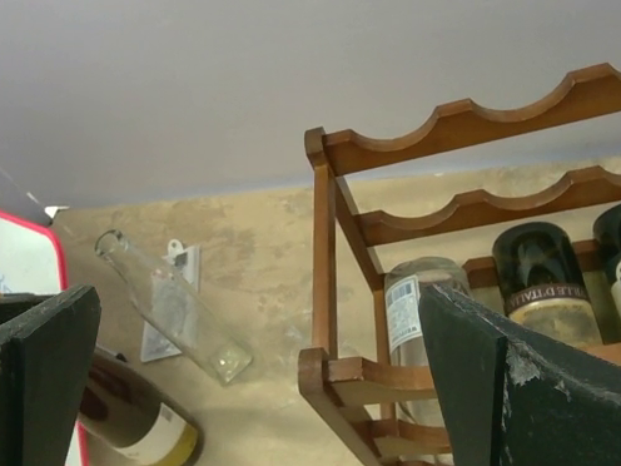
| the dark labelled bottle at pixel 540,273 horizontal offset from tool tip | 258 mm to the right. |
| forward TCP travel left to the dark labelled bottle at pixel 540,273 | 207 mm. |
